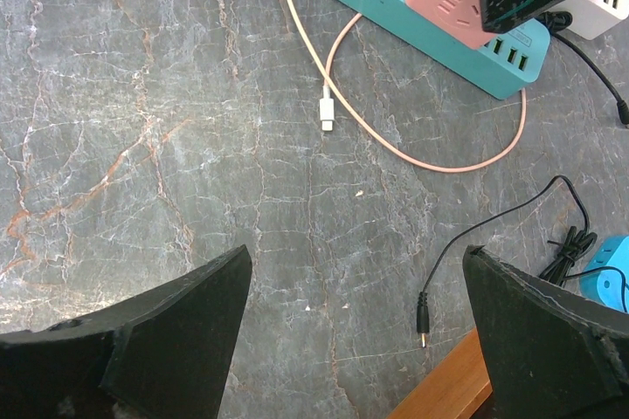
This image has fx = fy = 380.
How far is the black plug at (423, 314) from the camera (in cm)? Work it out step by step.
Actual size: about 3.6 cm
Edges: (423, 291), (423, 346)
Size in the image = 346 - 291 = 55 px
Depth = focal length * actual size / size in the image = 380 * 3.6 / 55 = 24.9 cm
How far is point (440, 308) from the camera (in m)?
0.26
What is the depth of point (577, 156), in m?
0.31
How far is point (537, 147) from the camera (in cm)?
29.7
